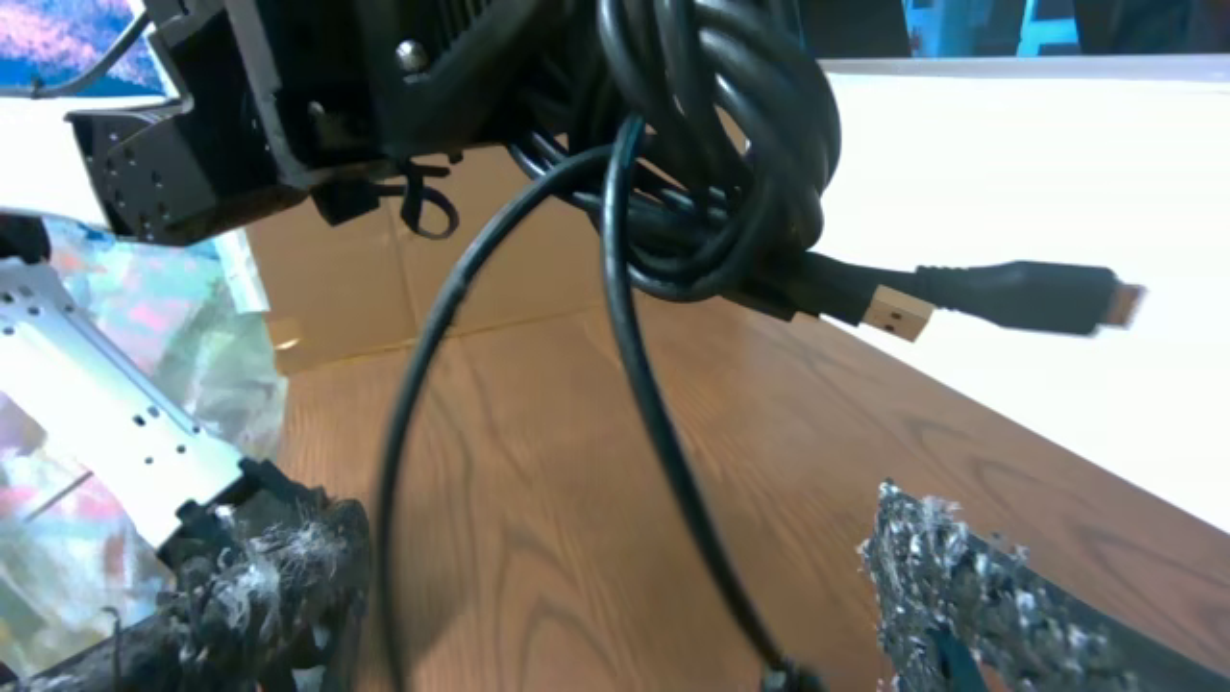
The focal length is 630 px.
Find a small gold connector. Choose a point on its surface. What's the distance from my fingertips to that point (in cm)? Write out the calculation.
Where the fingertips would meet: pixel (608, 572), depth ≈ 9.5 cm
Small gold connector: pixel (898, 314), depth ≈ 13.4 cm
Ahead = object depth - fingertip depth = 13.4 - 9.5 = 3.9 cm
Right of the fingertips ≈ 6.2 cm
Down from the fingertips ≈ -4.1 cm
Distance = √(ahead² + right² + down²) = √(3.9² + 6.2² + (-4.1)²) = 8.4 cm
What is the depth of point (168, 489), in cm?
38.4
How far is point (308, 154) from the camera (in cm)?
16.8
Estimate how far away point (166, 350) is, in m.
0.914
